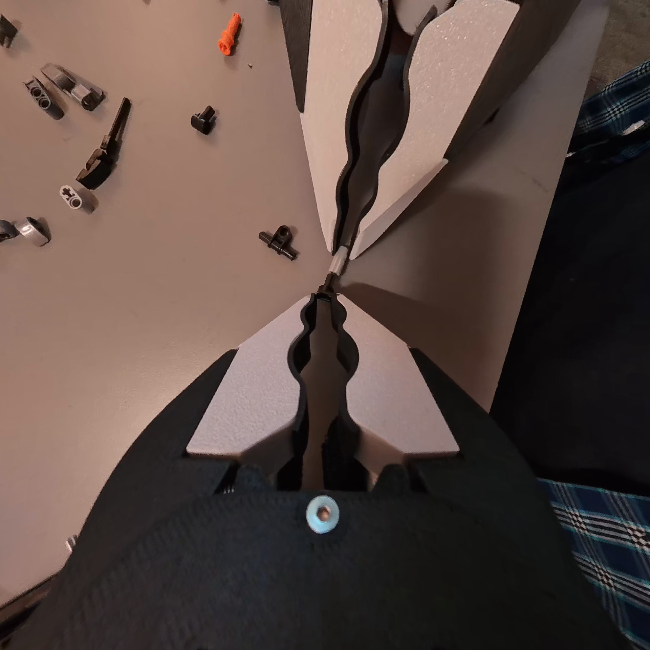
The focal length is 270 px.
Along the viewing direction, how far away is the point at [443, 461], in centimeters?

6.2 centimeters

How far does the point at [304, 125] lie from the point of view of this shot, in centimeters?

11.4 centimeters

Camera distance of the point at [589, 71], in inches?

6.7 inches

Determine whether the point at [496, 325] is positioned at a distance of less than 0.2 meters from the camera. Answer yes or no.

yes

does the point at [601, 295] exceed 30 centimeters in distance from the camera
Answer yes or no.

no

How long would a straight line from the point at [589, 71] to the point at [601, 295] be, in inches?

6.1 inches

